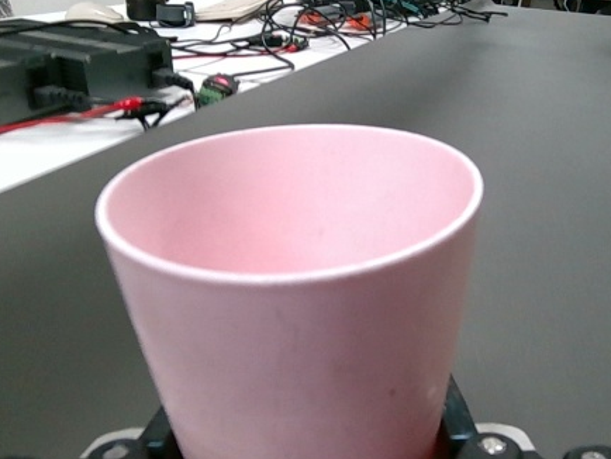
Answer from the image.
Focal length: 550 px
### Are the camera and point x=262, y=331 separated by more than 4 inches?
No.

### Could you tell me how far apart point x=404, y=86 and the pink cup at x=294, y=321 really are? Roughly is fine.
Around 25 inches, point to point.

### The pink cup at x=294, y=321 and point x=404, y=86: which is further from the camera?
It would be point x=404, y=86.

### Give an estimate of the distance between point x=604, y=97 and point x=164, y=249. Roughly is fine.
My estimate is 27 inches.

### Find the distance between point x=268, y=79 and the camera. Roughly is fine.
Roughly 28 inches.

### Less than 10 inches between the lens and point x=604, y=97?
No.

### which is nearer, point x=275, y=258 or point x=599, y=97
The nearer one is point x=275, y=258.

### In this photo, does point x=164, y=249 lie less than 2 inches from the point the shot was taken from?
No.

